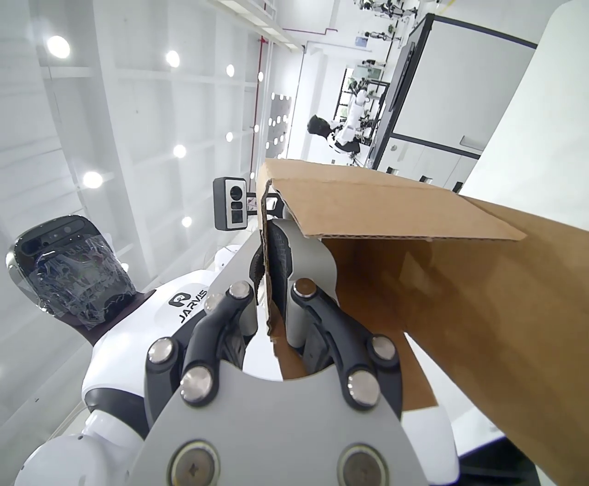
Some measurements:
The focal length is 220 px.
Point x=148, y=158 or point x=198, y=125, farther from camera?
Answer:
point x=198, y=125
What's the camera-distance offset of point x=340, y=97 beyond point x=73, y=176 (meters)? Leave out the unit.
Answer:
3.78
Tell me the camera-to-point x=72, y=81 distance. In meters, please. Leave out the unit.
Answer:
2.37
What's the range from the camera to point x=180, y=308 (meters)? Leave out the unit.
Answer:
0.35
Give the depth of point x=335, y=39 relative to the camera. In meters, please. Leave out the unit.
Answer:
5.74
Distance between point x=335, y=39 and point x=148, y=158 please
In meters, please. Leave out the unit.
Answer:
5.93
